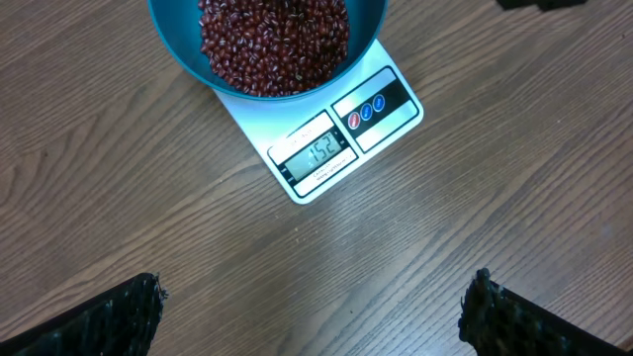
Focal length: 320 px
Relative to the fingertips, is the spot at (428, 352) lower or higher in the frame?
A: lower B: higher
A
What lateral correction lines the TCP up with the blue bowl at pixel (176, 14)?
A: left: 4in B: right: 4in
A
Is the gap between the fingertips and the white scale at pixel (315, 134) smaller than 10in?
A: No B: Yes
B
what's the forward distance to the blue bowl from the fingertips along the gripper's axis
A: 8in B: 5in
A
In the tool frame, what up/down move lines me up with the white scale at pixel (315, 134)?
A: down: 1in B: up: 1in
A
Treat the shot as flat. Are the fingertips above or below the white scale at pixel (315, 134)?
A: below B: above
A
